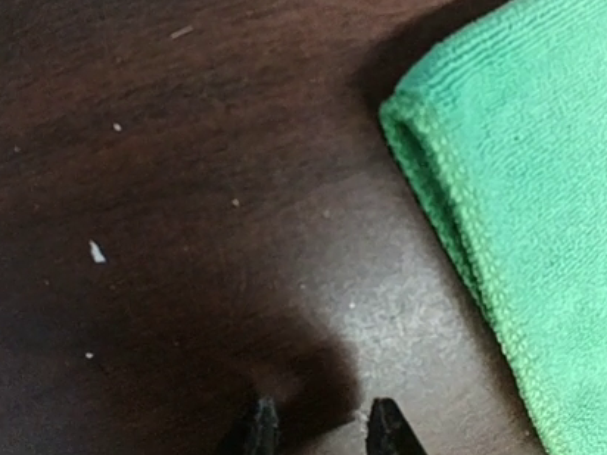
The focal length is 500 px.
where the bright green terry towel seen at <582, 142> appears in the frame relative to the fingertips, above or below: above
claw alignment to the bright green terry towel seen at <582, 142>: right: 6.1 cm / up: 4.9 cm
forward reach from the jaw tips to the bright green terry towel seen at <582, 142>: 3.5 cm
